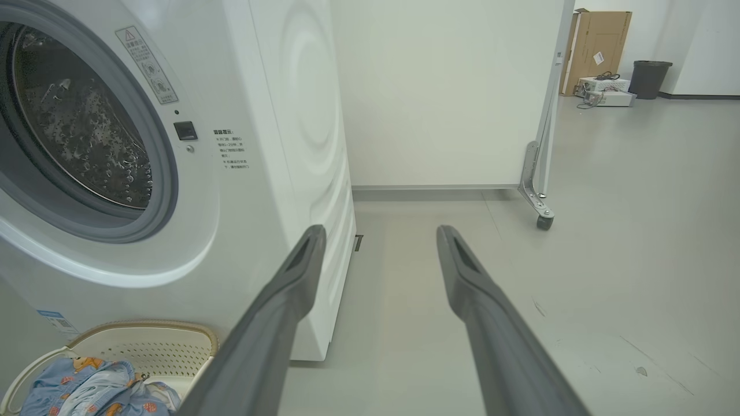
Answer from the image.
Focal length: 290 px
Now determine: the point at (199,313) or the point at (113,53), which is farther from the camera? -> That's the point at (199,313).
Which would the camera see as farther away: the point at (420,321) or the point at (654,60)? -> The more distant is the point at (654,60).
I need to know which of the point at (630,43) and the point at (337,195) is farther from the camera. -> It would be the point at (630,43).
